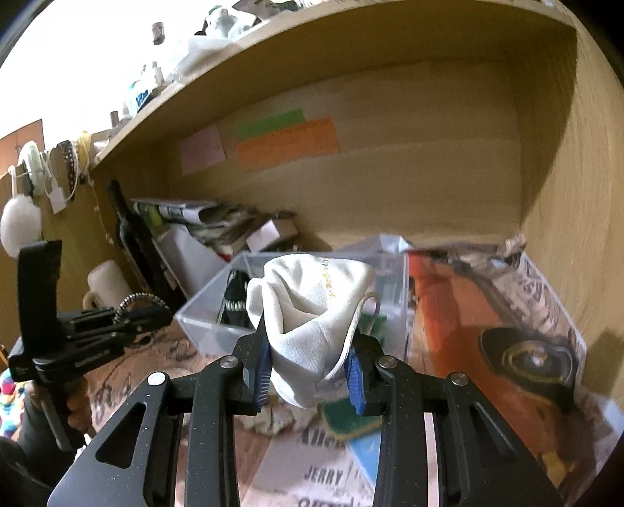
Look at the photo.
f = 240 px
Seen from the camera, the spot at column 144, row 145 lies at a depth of 15.2 inches.
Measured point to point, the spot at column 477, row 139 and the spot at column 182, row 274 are 22.1 inches apart.
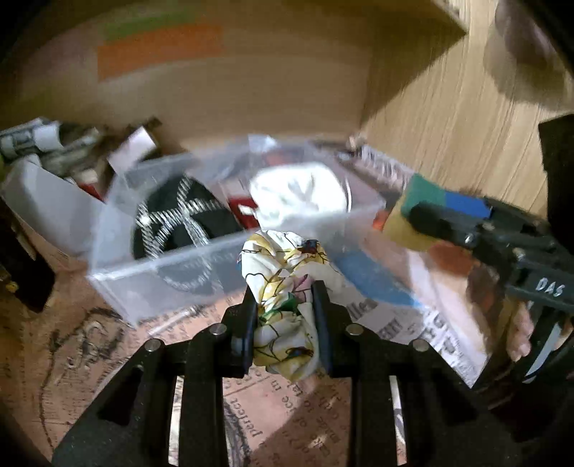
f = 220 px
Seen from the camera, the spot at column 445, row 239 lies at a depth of 4.1 inches.
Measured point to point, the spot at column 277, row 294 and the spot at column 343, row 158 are 16.9 inches apart.
